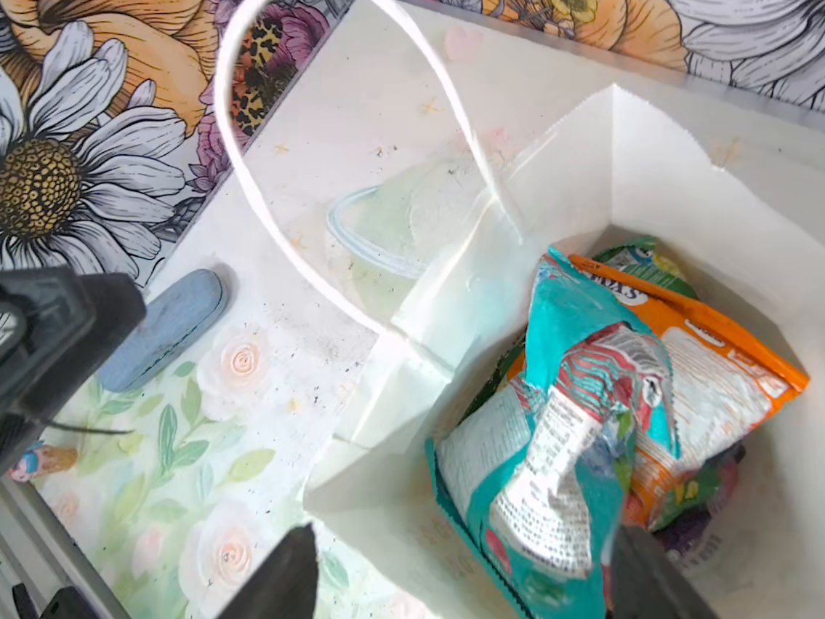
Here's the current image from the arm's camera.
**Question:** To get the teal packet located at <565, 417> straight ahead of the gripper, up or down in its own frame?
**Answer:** Go down.

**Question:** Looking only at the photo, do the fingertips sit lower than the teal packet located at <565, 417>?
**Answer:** Yes.

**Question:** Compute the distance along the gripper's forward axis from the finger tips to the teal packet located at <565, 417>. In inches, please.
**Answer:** It's 3.0 inches.

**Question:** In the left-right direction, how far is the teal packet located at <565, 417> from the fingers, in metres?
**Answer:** Roughly 0.036 metres right.

